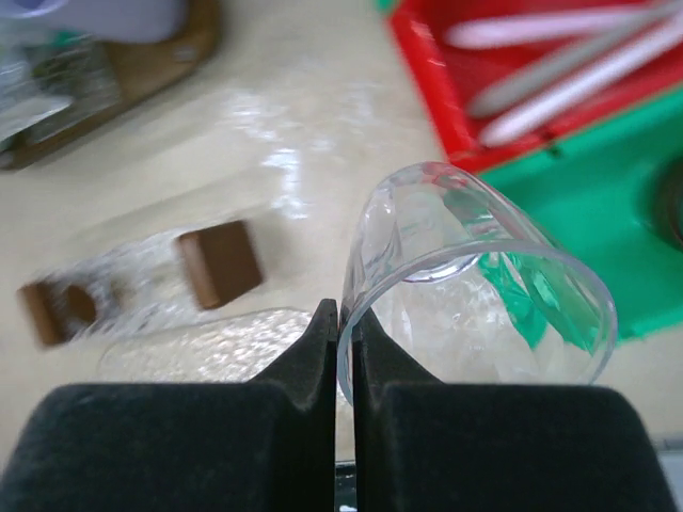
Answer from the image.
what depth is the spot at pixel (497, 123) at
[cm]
About 27.7 cm.

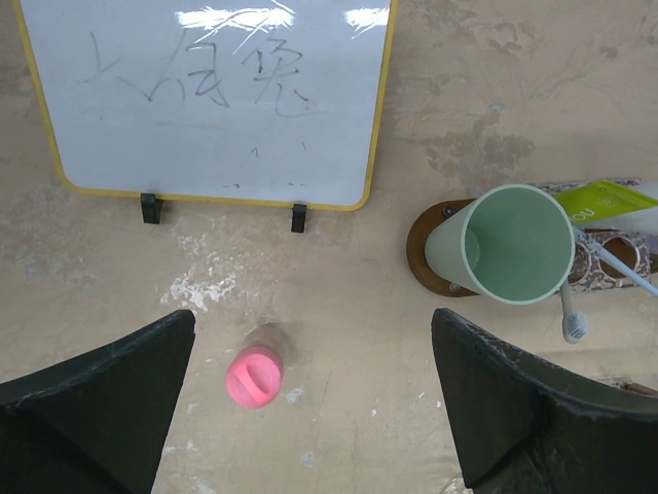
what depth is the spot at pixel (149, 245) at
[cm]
About 41.7 cm.

